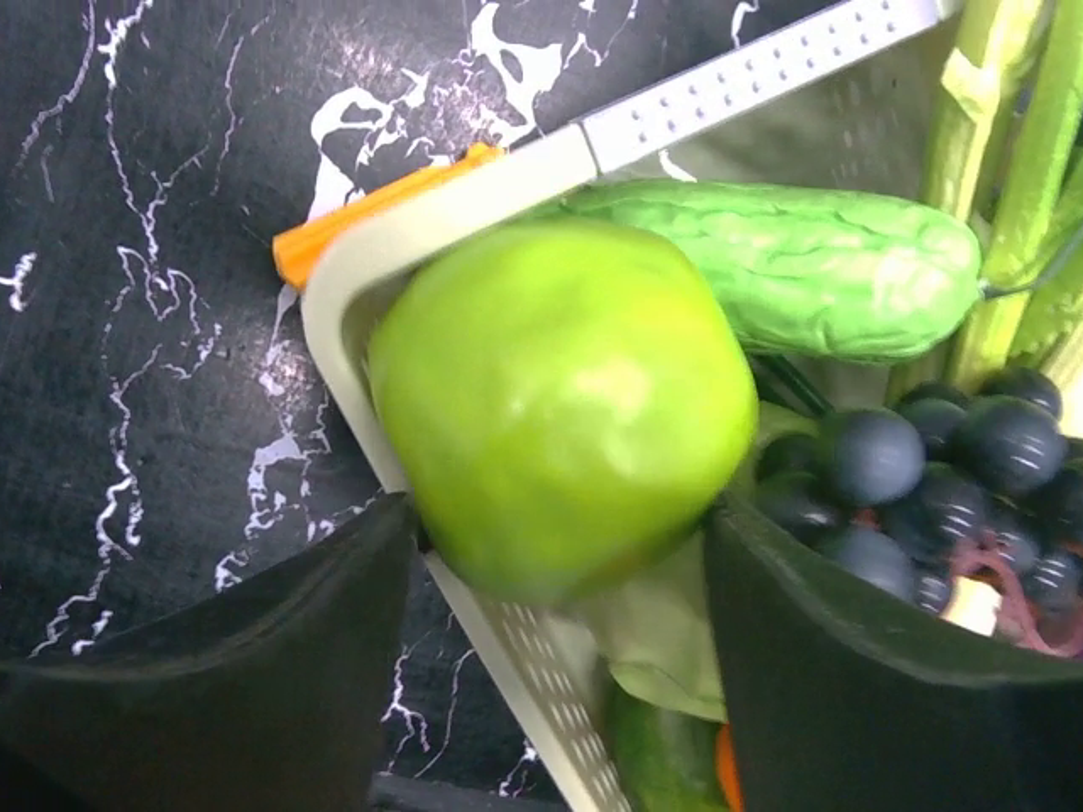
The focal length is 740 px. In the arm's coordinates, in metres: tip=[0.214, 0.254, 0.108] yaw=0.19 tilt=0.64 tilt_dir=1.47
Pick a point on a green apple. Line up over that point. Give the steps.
Green apple: pixel (564, 408)
Spot straight below the gripper: (555, 507)
Error right in the picture ≈ -0.005 m
Error up in the picture ≈ 0.028 m
Picture right, in the arm's axes = (cos(yaw), sin(yaw)) = (cos(0.19), sin(0.19)) = (0.982, 0.189)
Picture up, in the arm's axes = (-sin(yaw), cos(yaw)) = (-0.189, 0.982)
Move = error right · picture right + error up · picture up = -0.005 · (0.982, 0.189) + 0.028 · (-0.189, 0.982) = (-0.010, 0.027) m
Goal = tip + move = (0.214, 0.254) + (-0.010, 0.027) = (0.204, 0.281) m
Length of the move = √((-0.010)² + 0.027²) = 0.029 m
Lined up before the move (within 0.02 m)? 0.029 ≥ 0.02, so no
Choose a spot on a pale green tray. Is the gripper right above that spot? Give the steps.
Pale green tray: pixel (762, 76)
Spot straight below the gripper: (555, 507)
Error right in the picture ≈ 0.044 m
Error up in the picture ≈ 0.084 m
Picture right, in the arm's axes = (cos(yaw), sin(yaw)) = (cos(0.19), sin(0.19)) = (0.982, 0.189)
Picture up, in the arm's axes = (-sin(yaw), cos(yaw)) = (-0.189, 0.982)
Move = error right · picture right + error up · picture up = 0.044 · (0.982, 0.189) + 0.084 · (-0.189, 0.982) = (0.027, 0.091) m
Goal = tip + move = (0.214, 0.254) + (0.027, 0.091) = (0.241, 0.345) m
Length of the move = √(0.027² + 0.091²) = 0.095 m
Lined up (within 0.02 m)? 0.095 ≥ 0.02, so no
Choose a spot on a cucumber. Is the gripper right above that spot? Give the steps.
Cucumber: pixel (794, 261)
Spot straight below the gripper: (555, 507)
Error right in the picture ≈ 0.055 m
Error up in the picture ≈ 0.048 m
Picture right, in the arm's axes = (cos(yaw), sin(yaw)) = (cos(0.19), sin(0.19)) = (0.982, 0.189)
Picture up, in the arm's axes = (-sin(yaw), cos(yaw)) = (-0.189, 0.982)
Move = error right · picture right + error up · picture up = 0.055 · (0.982, 0.189) + 0.048 · (-0.189, 0.982) = (0.045, 0.058) m
Goal = tip + move = (0.214, 0.254) + (0.045, 0.058) = (0.259, 0.312) m
Length of the move = √(0.045² + 0.058²) = 0.073 m
Lined up (within 0.02 m)? 0.073 ≥ 0.02, so no
